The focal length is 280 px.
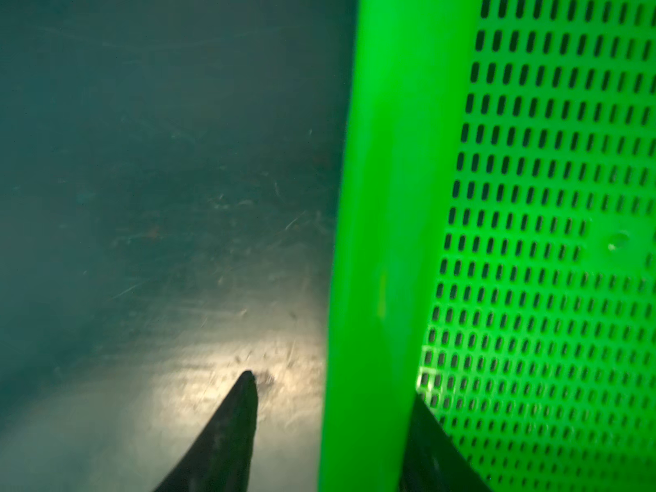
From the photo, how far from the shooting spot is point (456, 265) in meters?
0.142

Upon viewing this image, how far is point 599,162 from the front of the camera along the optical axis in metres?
0.129

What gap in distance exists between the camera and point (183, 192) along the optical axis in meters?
0.137

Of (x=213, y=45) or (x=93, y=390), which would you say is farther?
(x=93, y=390)

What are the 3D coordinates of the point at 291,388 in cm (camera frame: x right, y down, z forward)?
(-2.1, 7.7, 16.3)

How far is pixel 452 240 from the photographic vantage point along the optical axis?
0.136 metres

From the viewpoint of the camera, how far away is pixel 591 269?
5.56 inches

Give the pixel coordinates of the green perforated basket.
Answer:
(379,213)

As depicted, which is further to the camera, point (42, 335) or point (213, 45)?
point (42, 335)

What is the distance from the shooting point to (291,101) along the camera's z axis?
127 millimetres

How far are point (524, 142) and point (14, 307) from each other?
0.283 meters

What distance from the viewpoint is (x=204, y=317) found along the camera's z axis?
0.502ft

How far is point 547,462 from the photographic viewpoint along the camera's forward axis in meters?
0.168

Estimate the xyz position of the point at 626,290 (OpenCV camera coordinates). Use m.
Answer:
(0.146, 0.020, 0.145)

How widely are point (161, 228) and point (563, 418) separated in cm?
23.6

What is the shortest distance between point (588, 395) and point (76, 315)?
28.5 cm

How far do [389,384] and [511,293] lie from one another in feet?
0.344
